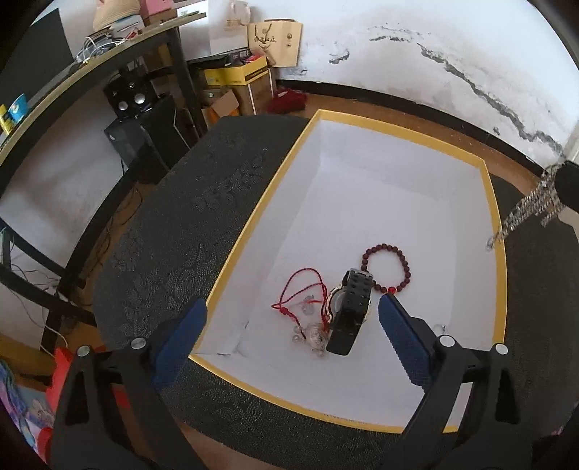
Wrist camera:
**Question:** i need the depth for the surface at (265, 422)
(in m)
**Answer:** 0.176 meters

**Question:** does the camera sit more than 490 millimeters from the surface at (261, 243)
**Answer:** no

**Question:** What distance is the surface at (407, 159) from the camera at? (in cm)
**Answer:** 26.3 centimeters

